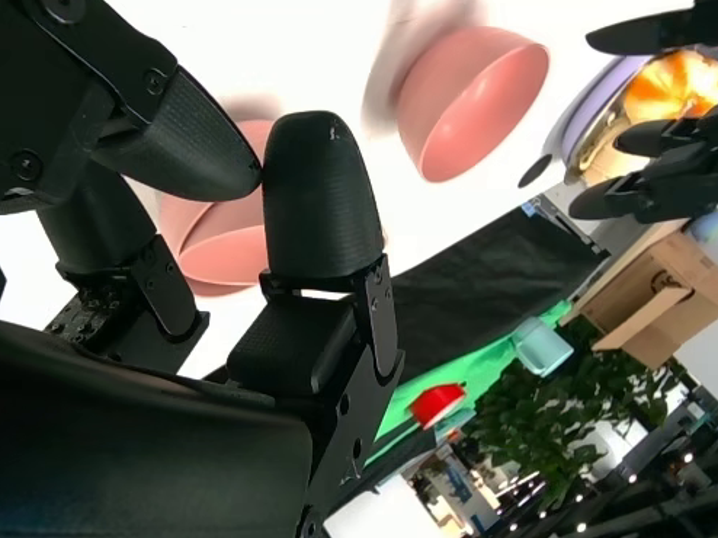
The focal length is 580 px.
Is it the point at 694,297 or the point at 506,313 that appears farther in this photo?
the point at 694,297

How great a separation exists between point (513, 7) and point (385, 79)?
4.80 inches

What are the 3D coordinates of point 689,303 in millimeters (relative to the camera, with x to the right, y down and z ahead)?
(1103, 115, 1959)

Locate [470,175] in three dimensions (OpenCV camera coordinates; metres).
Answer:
(0.119, -0.101, 0.630)

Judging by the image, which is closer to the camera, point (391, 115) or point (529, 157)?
point (391, 115)

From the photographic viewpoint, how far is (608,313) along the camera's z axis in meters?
2.086

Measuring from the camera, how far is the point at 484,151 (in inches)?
17.87

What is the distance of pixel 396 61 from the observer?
39.1 centimetres

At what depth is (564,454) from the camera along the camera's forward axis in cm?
362.3

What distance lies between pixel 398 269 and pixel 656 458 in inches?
206.99

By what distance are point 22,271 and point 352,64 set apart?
229 millimetres

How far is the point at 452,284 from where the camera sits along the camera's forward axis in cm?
103.6

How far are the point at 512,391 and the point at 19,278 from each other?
372.2 centimetres

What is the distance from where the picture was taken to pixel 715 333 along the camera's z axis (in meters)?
2.305

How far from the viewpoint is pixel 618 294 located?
205.1 centimetres

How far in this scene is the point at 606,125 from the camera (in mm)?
689

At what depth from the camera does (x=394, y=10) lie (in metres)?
0.351

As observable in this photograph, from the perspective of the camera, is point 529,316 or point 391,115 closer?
point 391,115

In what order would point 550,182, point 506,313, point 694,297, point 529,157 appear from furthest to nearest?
1. point 694,297
2. point 506,313
3. point 550,182
4. point 529,157

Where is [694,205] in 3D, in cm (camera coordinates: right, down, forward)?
(16.1, -3.0, 28.3)

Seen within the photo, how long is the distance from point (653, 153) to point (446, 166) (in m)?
0.168

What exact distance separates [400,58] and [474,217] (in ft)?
1.284

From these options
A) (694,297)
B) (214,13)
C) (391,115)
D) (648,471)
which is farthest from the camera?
(648,471)
